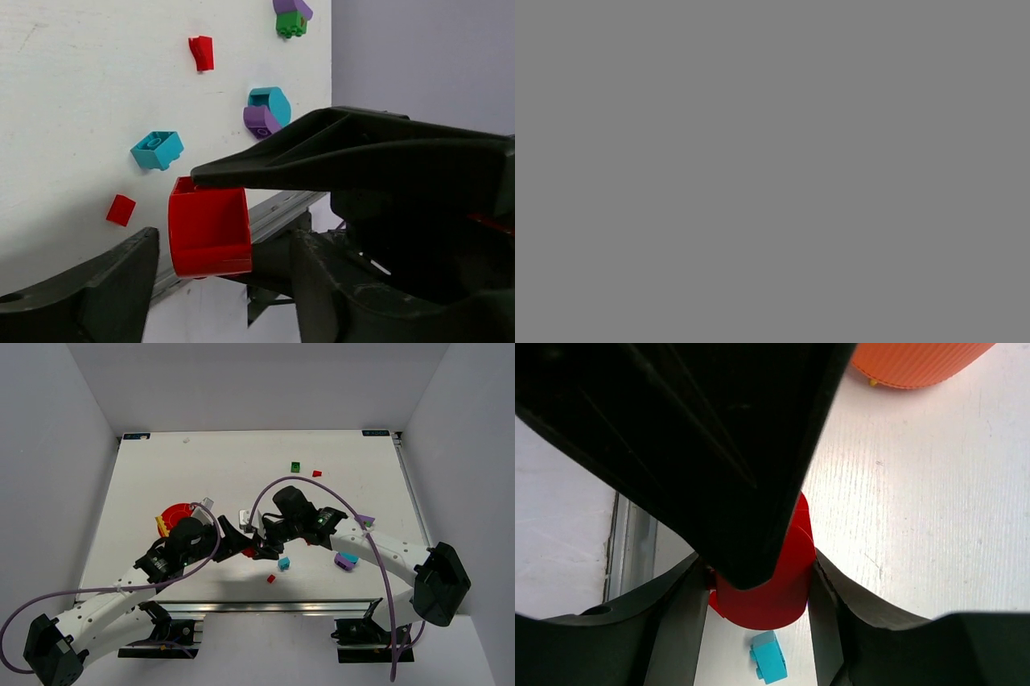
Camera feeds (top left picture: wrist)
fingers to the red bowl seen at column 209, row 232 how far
0.9 centimetres
